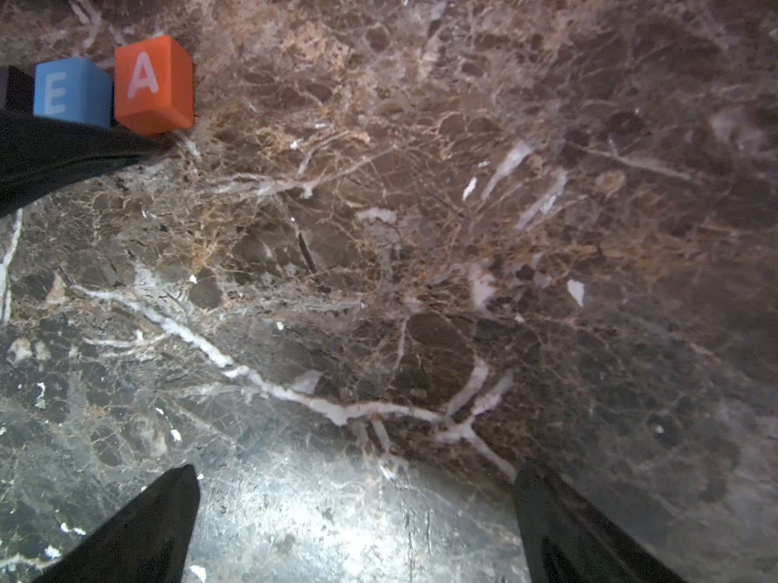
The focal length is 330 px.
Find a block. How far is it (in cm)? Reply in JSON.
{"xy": [152, 63], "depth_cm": 14.0}
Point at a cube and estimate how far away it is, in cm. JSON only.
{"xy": [0, 88], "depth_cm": 15.9}
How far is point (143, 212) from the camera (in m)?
0.156
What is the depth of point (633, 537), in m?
0.106
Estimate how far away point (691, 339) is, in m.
0.105
